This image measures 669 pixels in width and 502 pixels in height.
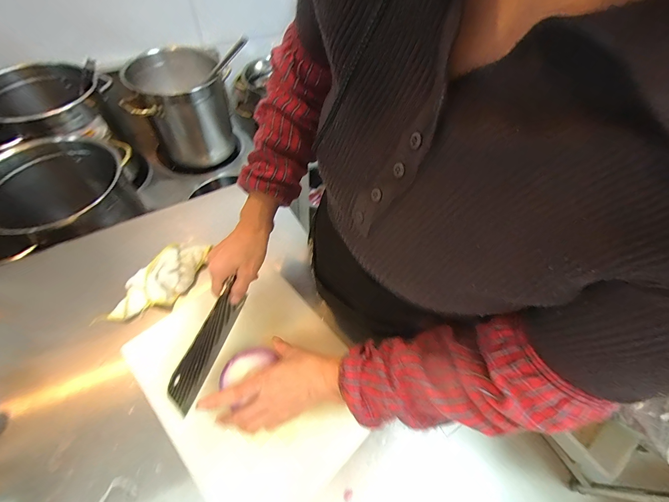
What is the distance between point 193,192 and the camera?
3.560 feet

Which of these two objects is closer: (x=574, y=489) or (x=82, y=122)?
(x=82, y=122)

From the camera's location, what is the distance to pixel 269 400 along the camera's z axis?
1.231ft

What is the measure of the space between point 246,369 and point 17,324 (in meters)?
0.55

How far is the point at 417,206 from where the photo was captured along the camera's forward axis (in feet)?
0.71

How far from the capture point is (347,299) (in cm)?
40.9

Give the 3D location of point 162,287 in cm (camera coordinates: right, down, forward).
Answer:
(-29.4, 6.3, 50.7)

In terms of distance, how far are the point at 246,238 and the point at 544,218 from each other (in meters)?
0.35

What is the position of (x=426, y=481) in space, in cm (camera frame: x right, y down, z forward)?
(39.8, 99.8, 128.0)

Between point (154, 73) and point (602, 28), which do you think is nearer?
point (602, 28)

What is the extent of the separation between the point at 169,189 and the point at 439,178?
1299mm

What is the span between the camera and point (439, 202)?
20.2 centimetres

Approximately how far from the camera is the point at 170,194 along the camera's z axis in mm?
1235

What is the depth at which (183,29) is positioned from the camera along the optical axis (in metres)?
1.04

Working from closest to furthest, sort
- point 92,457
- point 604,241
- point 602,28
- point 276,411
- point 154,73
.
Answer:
point 602,28 → point 604,241 → point 276,411 → point 92,457 → point 154,73

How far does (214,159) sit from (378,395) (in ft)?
3.62

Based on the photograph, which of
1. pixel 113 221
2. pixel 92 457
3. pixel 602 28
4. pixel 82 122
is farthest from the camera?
pixel 82 122

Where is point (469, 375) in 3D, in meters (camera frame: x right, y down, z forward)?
(0.124, 0.114, 0.271)

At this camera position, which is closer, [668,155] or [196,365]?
[668,155]

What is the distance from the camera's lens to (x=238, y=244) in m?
0.42

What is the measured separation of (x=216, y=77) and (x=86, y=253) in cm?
69.3

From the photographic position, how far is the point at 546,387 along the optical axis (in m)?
0.23
